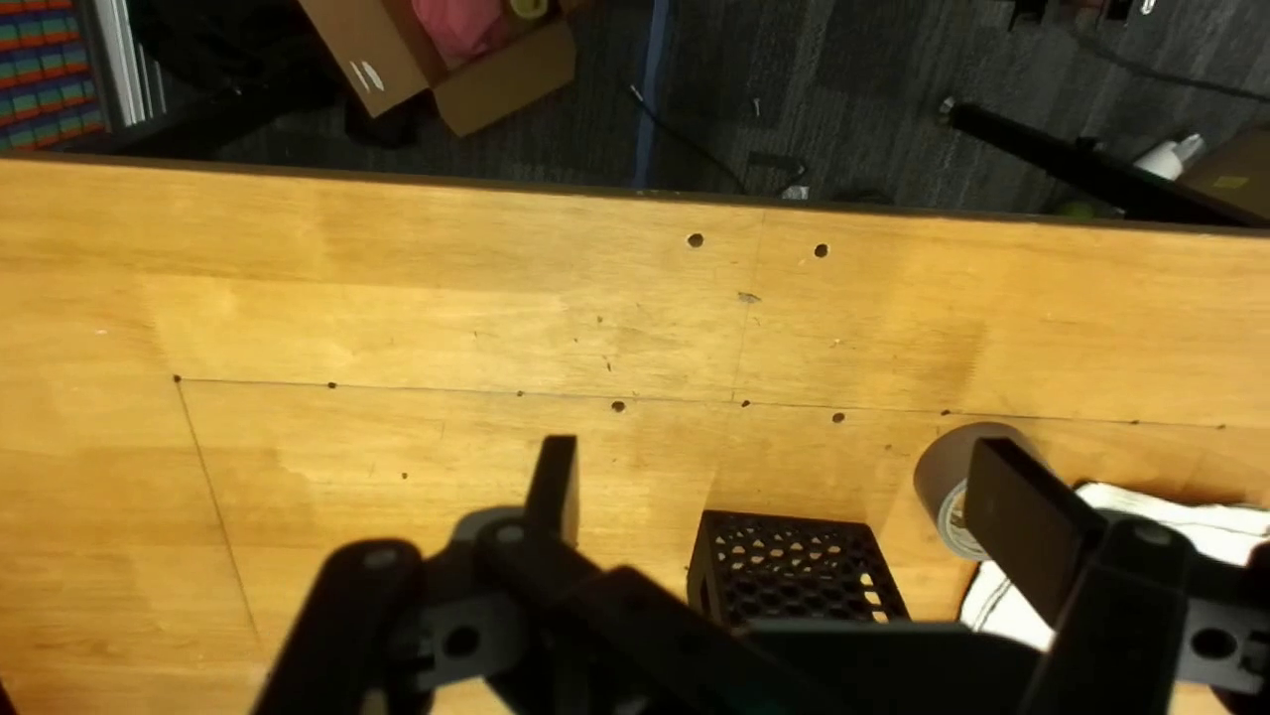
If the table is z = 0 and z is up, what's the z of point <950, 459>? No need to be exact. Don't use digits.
twenty-three millimetres
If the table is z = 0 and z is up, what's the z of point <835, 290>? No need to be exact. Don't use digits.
zero millimetres
